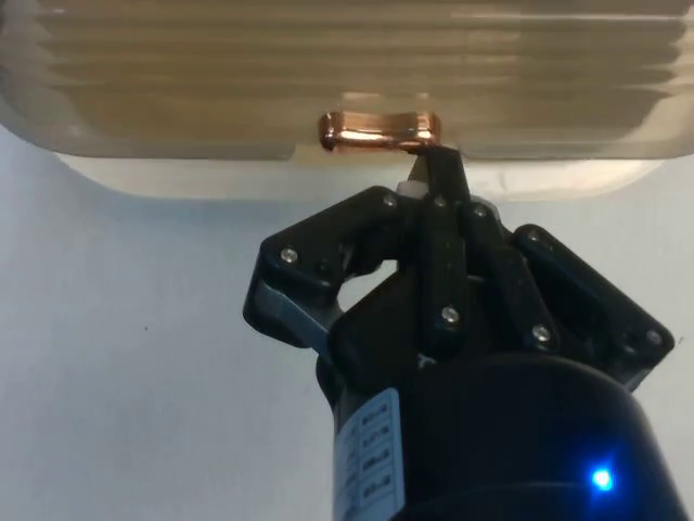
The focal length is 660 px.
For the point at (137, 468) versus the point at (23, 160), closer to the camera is the point at (23, 160).
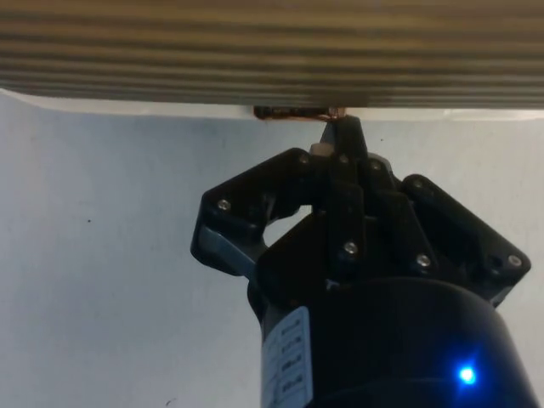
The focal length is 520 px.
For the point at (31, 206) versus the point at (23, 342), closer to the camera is the point at (31, 206).
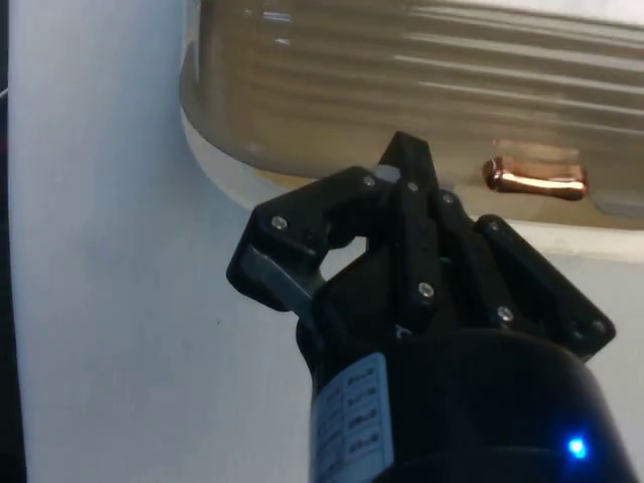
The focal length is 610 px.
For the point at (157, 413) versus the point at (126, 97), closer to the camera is the point at (126, 97).
